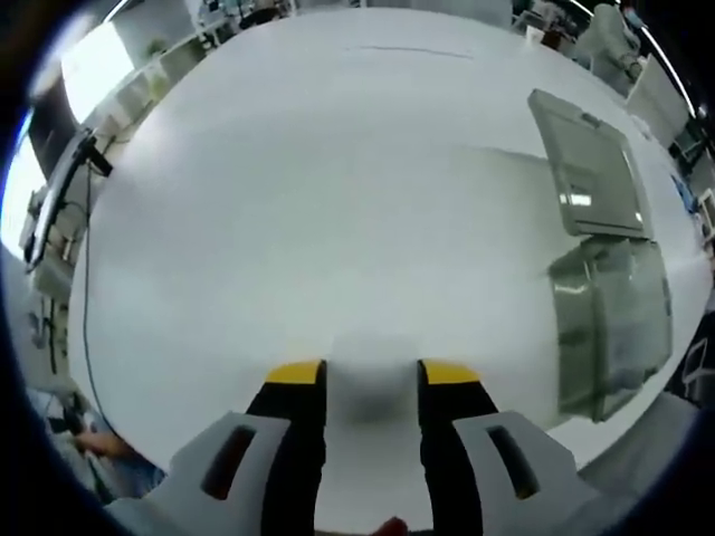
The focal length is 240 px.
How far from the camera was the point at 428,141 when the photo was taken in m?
0.18

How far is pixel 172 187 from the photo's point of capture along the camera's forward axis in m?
0.18

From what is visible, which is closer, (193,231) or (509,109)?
(193,231)

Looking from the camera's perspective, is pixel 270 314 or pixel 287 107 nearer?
pixel 270 314

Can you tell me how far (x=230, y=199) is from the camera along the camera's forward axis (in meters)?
0.17

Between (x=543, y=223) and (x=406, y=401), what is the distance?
6.55 inches

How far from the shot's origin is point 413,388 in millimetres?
118

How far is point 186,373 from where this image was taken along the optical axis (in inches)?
4.67

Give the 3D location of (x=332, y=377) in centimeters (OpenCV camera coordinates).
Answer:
(-2.0, 6.7, 12.1)

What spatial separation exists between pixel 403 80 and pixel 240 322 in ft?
0.98

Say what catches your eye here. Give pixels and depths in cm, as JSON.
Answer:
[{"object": "white table", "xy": [335, 223], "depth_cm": 15.5}]

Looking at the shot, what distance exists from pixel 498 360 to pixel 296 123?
258 millimetres

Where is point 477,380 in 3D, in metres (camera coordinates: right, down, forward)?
(0.044, 0.048, 0.078)

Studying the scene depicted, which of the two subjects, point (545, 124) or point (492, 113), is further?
point (492, 113)

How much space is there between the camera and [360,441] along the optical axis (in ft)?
0.35

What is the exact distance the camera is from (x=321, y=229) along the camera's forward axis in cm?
15.4

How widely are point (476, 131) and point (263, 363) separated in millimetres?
261

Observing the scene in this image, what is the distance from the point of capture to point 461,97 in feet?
0.70
